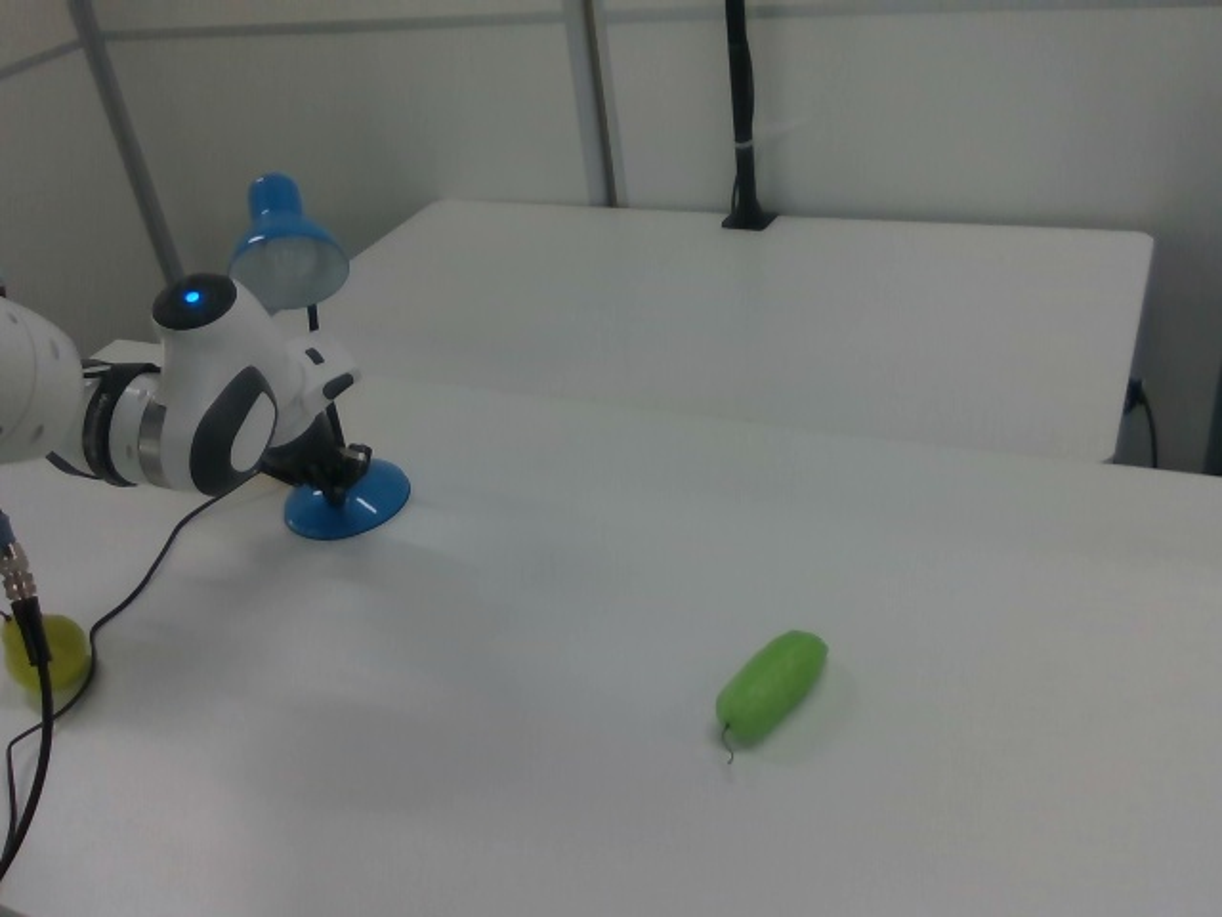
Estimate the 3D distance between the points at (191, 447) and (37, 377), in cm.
21.5
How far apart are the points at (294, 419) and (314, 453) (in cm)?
6.7
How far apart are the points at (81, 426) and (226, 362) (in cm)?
12.9
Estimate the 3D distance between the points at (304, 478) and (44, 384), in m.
0.471
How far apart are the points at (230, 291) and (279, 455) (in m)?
0.202
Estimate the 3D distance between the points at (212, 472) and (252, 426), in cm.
5.1
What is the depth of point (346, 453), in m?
1.169
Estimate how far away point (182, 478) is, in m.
0.944
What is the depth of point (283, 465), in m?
1.124
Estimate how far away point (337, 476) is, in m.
1.218
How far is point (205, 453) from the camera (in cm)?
93.7
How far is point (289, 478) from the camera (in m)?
1.209
